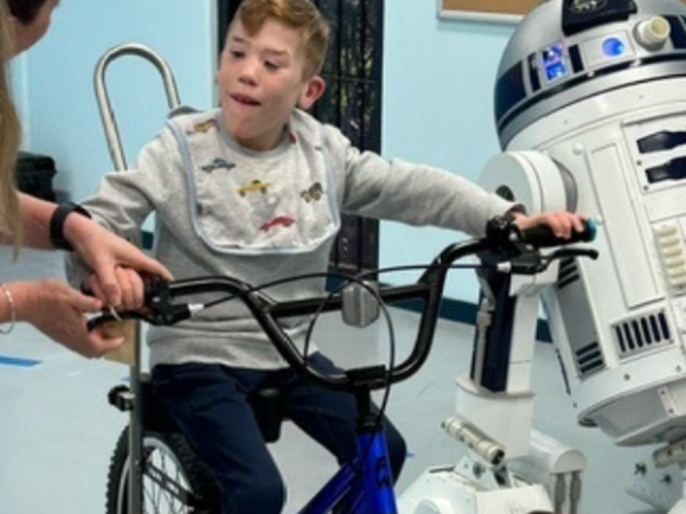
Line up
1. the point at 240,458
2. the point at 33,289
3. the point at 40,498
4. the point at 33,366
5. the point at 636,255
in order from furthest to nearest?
the point at 33,366 > the point at 40,498 > the point at 636,255 > the point at 240,458 > the point at 33,289

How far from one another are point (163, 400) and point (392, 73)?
331cm

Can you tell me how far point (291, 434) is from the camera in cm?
422

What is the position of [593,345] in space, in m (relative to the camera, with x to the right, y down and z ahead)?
(0.53, 0.19, 3.21)

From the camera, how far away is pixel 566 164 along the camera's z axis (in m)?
3.24

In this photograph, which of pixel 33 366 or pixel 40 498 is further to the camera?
pixel 33 366

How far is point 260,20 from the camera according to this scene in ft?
8.55

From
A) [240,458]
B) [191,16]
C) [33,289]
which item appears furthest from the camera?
[191,16]

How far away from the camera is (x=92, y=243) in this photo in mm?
2140

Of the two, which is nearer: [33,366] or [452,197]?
[452,197]

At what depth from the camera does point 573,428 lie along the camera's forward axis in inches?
176

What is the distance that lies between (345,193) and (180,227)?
1.05 ft

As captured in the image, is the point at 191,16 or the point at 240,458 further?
the point at 191,16

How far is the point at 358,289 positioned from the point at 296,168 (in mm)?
605

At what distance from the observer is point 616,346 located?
10.4 ft

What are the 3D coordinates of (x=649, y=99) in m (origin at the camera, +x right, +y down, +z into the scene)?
(0.64, -0.33, 3.18)

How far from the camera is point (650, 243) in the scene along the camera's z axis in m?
3.15

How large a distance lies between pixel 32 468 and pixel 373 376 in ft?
6.98

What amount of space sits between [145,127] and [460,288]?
1.99 m

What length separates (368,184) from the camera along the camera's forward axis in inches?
105

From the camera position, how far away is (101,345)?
6.59ft

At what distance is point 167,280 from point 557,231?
0.65 metres

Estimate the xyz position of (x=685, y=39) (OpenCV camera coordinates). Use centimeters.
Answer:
(73, -47, 325)
